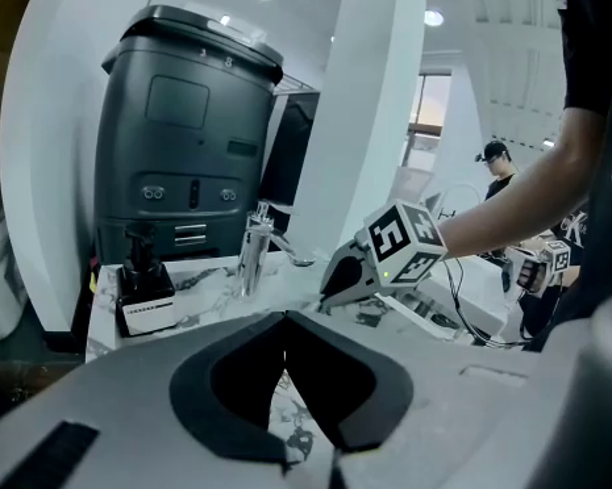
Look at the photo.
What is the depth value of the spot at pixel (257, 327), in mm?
93 mm
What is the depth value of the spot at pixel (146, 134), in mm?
361 mm
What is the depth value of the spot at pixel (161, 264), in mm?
216 mm
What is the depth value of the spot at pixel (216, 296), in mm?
315 mm
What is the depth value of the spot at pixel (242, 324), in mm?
94 mm
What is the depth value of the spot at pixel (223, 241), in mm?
675 mm
